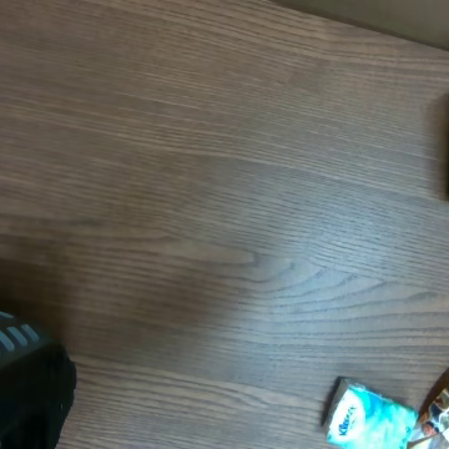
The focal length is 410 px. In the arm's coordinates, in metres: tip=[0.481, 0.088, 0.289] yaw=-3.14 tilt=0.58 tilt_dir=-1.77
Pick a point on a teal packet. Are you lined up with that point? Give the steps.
Teal packet: pixel (371, 423)
Going straight down, the gripper lands at: (237, 294)
Error right in the image ≈ 0.120 m
Error up in the image ≈ -0.112 m
Image right, in the arm's axes = (cos(yaw), sin(yaw)) = (cos(-3.14), sin(-3.14)) = (-1.000, -0.002)
Image up, in the arm's axes = (-sin(yaw), cos(yaw)) = (0.002, -1.000)
Move = error right · image right + error up · image up = 0.120 · (-1.000, -0.002) + (-0.112) · (0.002, -1.000) = (-0.120, 0.112) m
New position = tip + move = (0.481, 0.088) + (-0.120, 0.112) = (0.361, 0.200) m
Length of the move = √((-0.120)² + 0.112²) = 0.164 m
Lined up (within 0.02 m)? 0.164 ≥ 0.02, so no
